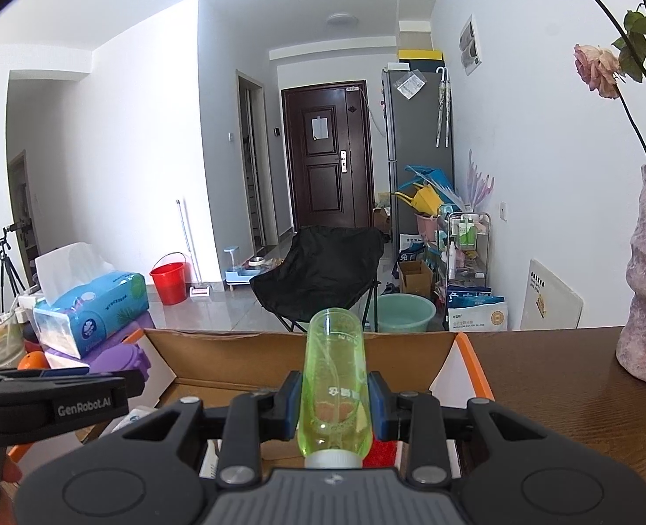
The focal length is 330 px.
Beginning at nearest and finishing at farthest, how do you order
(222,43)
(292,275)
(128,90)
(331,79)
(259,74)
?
(292,275)
(128,90)
(222,43)
(259,74)
(331,79)

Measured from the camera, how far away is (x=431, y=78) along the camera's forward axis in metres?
2.302

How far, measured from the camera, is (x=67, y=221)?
9.089 feet

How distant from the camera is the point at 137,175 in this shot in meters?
2.473

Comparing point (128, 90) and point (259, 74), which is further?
point (259, 74)

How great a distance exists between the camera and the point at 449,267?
1.712 meters

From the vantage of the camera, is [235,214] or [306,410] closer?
[306,410]

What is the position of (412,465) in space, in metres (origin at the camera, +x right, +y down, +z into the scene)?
(0.018, 0.041, 0.055)

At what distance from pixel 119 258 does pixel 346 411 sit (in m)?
3.326

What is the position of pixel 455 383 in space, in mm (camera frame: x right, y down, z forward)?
(102, 91, 223)

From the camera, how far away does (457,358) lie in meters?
0.236

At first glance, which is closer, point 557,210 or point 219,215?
point 557,210

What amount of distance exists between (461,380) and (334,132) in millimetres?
4349

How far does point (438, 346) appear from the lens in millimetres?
257

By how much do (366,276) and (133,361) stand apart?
1.221 m

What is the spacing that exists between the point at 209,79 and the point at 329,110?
2055 millimetres

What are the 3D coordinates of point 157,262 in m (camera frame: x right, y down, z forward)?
(-1.495, -0.036, 2.698)

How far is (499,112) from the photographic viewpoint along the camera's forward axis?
4.403 ft

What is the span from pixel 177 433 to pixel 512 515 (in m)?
0.074

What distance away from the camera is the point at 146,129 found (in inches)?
92.10

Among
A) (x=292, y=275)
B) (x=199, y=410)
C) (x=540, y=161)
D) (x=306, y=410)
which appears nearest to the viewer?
(x=199, y=410)

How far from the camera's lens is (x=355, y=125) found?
4082mm

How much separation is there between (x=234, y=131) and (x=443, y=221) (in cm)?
219.7
